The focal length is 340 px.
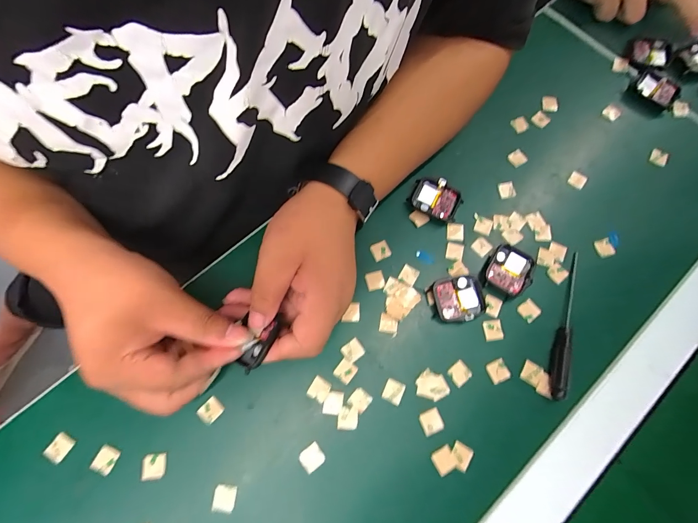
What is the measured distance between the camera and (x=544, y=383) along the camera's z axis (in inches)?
11.16

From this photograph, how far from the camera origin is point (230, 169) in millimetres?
240

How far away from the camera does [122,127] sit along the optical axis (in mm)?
212

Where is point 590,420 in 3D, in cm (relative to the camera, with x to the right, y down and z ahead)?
(21.3, 14.1, 30.2)

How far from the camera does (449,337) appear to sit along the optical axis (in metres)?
0.299

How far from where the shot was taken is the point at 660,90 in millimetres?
368

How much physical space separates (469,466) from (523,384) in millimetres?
81

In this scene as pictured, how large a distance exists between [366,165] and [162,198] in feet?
0.544

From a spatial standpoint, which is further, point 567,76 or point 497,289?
point 567,76

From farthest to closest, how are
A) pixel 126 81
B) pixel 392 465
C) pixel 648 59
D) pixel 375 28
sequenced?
pixel 648 59 → pixel 392 465 → pixel 375 28 → pixel 126 81

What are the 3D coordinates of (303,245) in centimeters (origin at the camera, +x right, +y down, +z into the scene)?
(-3.1, -1.1, 23.7)

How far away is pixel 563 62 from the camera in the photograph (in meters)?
0.401

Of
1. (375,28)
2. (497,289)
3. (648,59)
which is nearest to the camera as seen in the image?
(375,28)

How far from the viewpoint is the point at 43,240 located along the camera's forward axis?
0.231 metres

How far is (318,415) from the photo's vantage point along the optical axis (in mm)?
276

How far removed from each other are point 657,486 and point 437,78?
119.5 cm

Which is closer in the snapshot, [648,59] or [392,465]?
[392,465]

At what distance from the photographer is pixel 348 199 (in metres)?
0.258

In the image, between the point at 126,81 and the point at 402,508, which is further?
the point at 402,508

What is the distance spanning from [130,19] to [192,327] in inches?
6.95

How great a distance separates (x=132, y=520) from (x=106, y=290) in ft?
0.576

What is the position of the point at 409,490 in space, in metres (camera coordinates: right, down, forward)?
(0.046, 0.175, 0.262)

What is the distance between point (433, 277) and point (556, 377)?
0.128m
